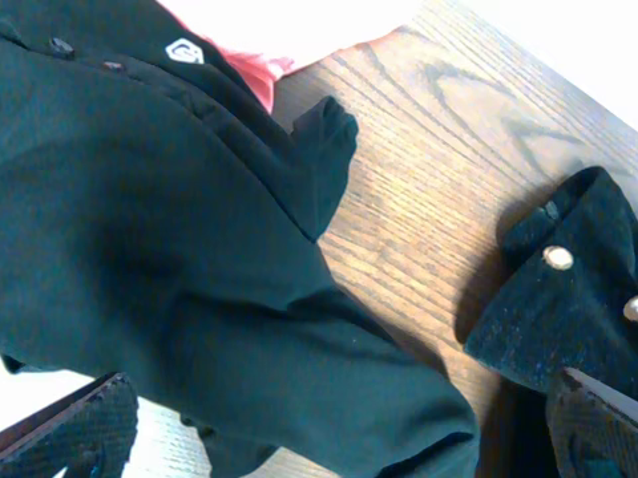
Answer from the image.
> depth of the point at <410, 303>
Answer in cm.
Approximately 35.5 cm
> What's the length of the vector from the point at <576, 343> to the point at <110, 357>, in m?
Approximately 0.354 m
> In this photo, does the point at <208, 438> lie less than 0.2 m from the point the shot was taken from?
No
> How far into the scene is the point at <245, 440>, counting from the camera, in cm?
Approximately 25.0 cm
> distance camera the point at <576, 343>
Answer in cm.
Approximately 35.8 cm
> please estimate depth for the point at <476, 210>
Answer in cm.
Approximately 39.8 cm
